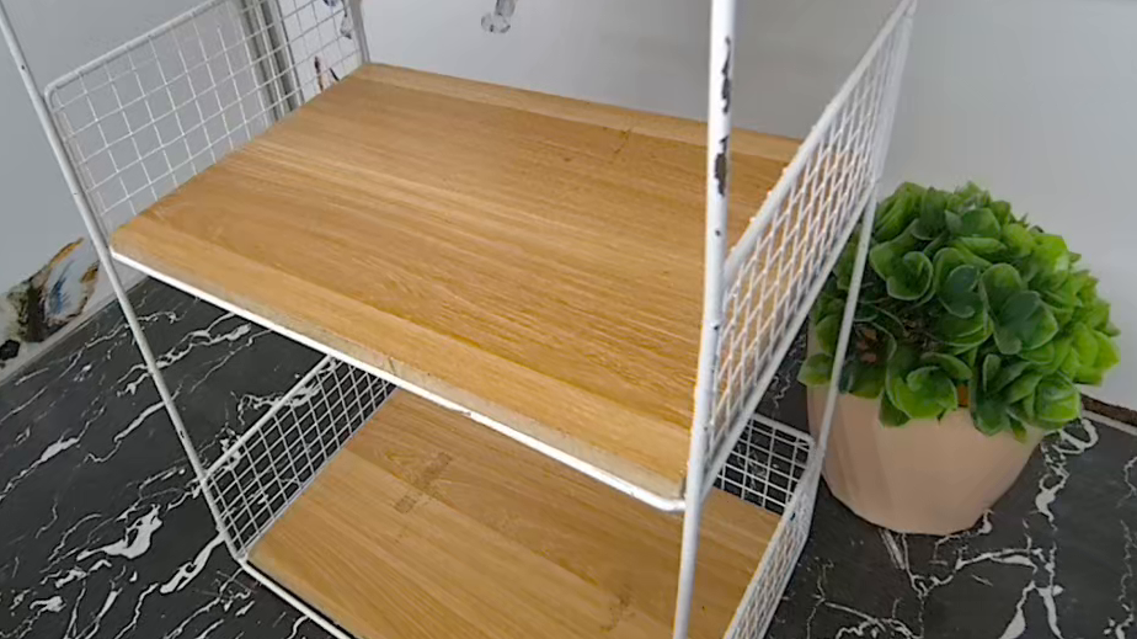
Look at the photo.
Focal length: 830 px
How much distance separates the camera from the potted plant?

Approximately 38.2 centimeters.

